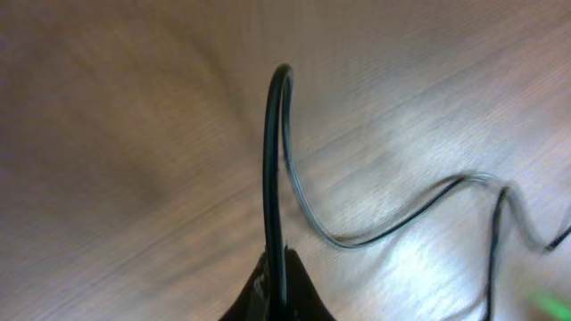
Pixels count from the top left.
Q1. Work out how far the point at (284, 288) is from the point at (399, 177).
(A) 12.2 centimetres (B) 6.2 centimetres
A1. A

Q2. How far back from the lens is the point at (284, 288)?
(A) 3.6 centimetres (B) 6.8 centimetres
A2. B

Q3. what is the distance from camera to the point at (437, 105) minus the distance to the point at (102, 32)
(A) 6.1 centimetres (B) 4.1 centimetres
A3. A

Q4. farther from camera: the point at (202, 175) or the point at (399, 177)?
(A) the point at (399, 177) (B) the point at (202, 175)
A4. A

